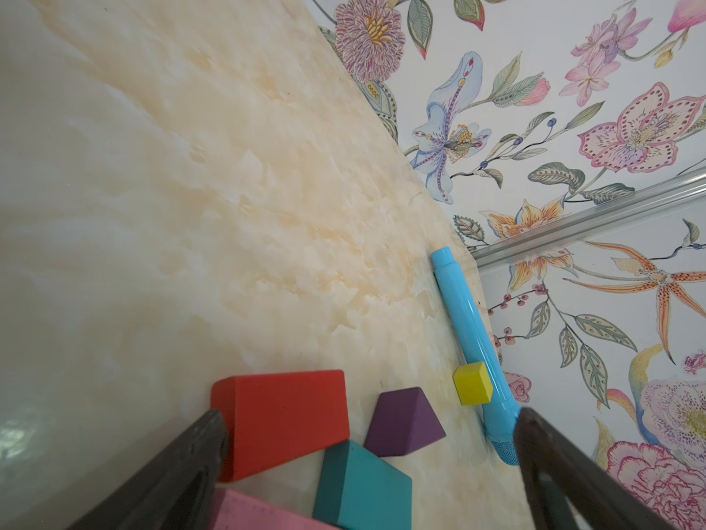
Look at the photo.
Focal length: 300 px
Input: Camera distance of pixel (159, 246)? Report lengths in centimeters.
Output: 11.4 centimeters.
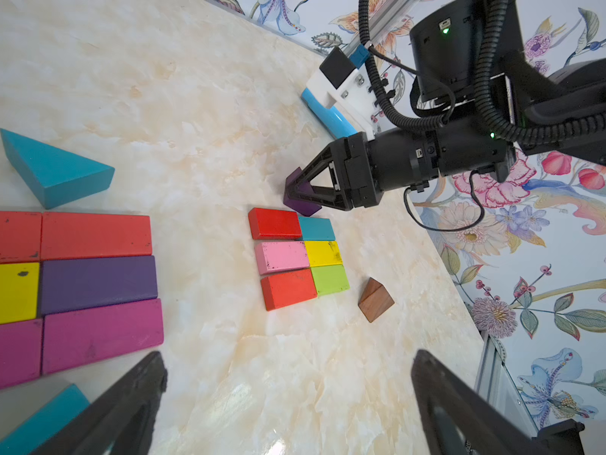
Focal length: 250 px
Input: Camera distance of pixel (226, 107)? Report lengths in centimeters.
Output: 31.6 centimeters.
